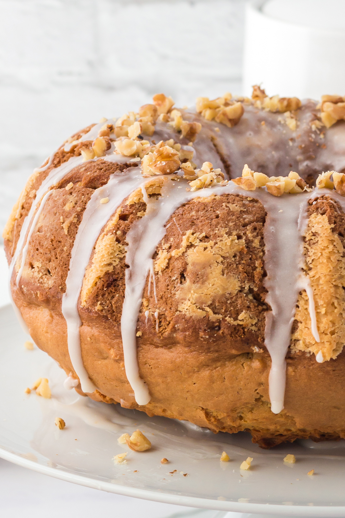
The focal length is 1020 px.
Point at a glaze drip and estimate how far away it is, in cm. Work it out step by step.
Position in the image: (84, 254)
Edge pixels: (82, 389), (115, 157)
Apparent size = √((115 − 82)² + (389 − 157)²) = 234 px
Actual size ≈ 7.5 cm
Depth = focal length × actual size ÷ apparent size = 1020 × 7.5 ÷ 234 = 32.7 cm
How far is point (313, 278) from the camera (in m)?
0.299
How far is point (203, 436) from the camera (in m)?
0.328
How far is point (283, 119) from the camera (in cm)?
40.9
